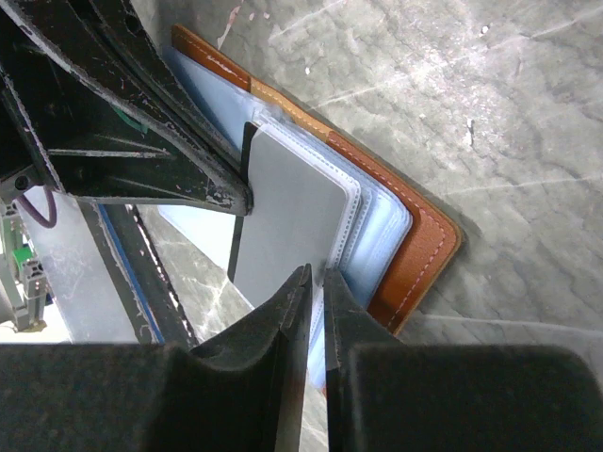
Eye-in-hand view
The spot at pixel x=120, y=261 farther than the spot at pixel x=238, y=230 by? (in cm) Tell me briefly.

It's 17.8 cm deeper.

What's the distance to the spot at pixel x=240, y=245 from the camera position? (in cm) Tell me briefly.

Maybe 18.5 cm.

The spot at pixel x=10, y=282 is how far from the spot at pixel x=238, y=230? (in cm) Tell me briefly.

It comes to 94.6 cm.

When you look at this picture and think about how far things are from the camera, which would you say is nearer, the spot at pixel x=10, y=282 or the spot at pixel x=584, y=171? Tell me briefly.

It's the spot at pixel x=584, y=171.

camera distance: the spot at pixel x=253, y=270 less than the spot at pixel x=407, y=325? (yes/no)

No.

